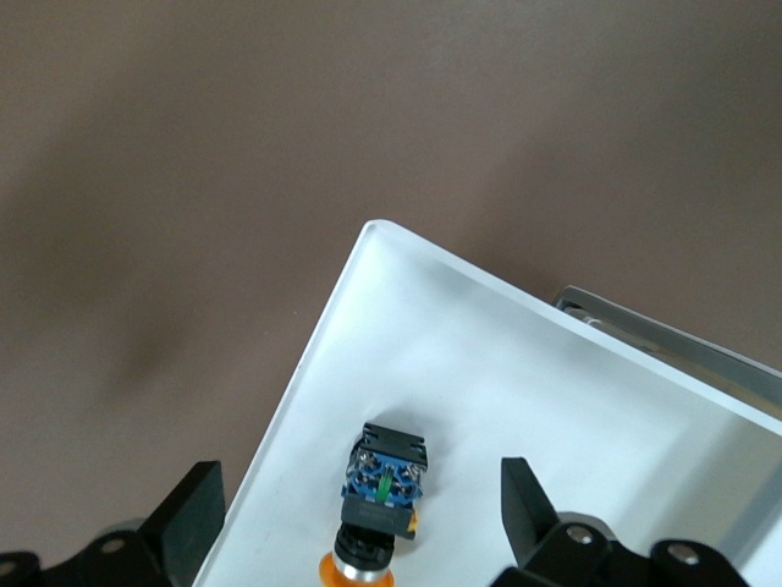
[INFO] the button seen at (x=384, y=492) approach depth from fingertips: 5.4cm
